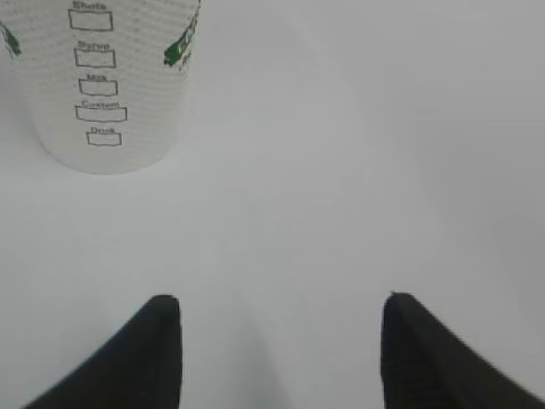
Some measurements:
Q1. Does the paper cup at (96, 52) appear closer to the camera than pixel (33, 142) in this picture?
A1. yes

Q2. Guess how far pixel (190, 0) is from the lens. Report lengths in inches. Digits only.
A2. 7.3

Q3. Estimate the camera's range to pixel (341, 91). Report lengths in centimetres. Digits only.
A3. 28.5

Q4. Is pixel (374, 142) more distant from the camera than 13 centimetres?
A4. yes

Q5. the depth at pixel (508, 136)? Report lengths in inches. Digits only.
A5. 10.9

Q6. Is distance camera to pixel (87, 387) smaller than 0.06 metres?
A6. no

